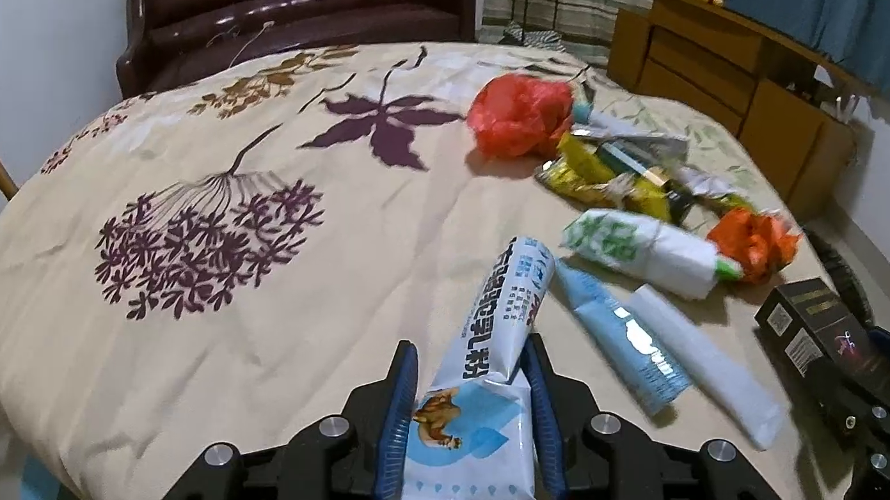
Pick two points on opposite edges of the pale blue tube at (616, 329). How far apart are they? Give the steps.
Physical span ~ 1.9 cm
Endpoints: (597, 345), (635, 315)
Span in pixels = sqrt((635 - 597)**2 + (345 - 315)**2) = 48 px
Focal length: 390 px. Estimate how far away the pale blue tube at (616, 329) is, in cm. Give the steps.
Distance = focal length * physical span / span in pixels = 390 * 1.9 / 48 = 15.4 cm
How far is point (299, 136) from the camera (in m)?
0.263
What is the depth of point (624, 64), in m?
1.836
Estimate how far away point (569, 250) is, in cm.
19.2
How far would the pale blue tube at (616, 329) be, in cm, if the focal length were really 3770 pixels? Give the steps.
Distance = focal length * physical span / span in pixels = 3770 * 1.9 / 48 = 149.2 cm
